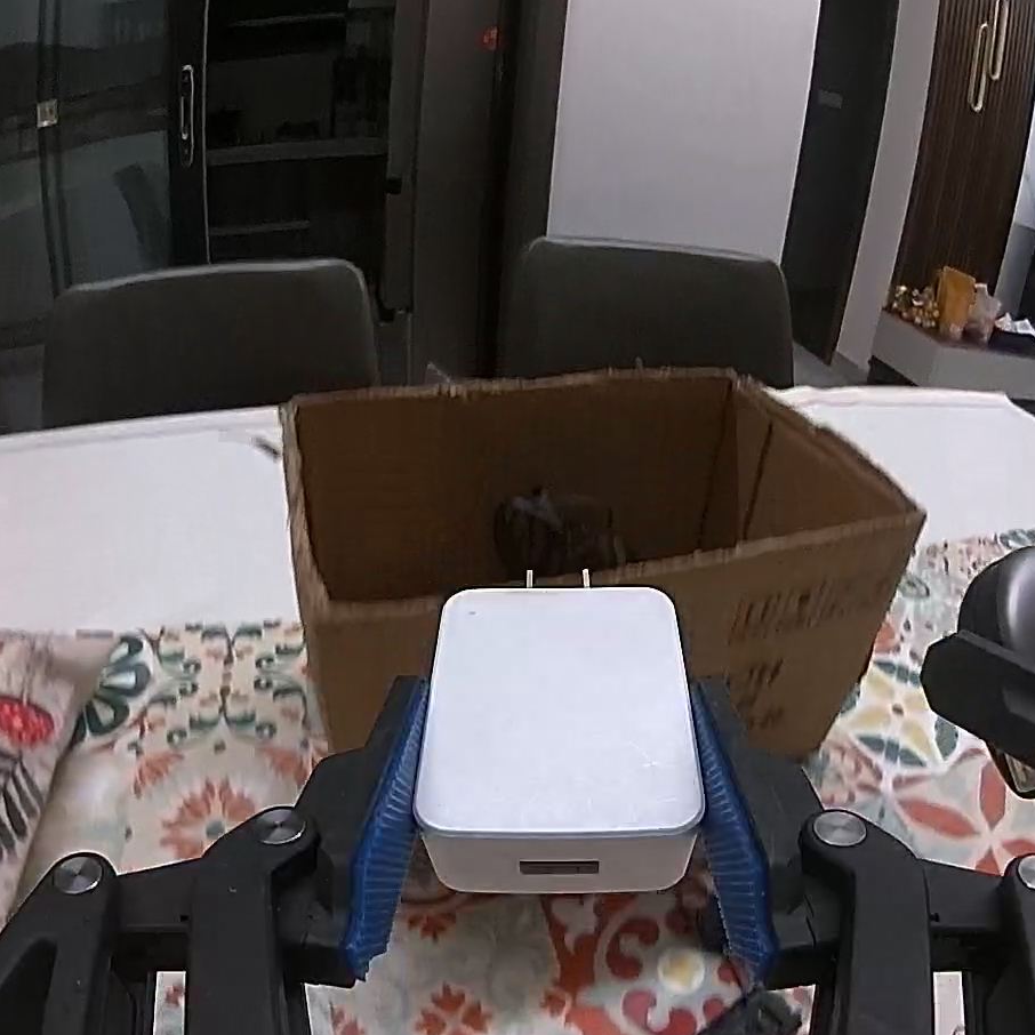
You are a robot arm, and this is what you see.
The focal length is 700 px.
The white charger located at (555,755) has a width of forty-two millimetres.
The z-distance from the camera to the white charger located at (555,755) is one hundred two millimetres.
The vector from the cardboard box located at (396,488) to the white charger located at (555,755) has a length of two hundred thirty-three millimetres.
